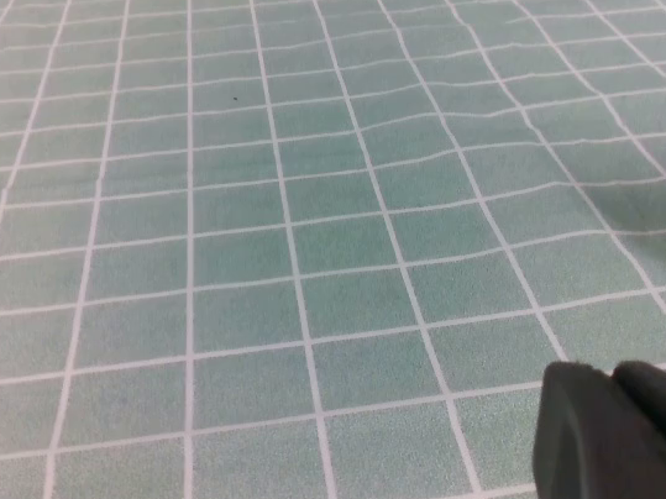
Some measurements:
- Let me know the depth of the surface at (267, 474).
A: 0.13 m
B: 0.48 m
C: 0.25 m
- C
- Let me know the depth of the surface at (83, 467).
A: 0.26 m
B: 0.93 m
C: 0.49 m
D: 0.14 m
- A
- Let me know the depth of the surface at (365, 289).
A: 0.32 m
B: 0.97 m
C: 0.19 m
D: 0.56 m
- A
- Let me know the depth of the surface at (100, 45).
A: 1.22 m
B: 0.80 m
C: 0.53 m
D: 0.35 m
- C
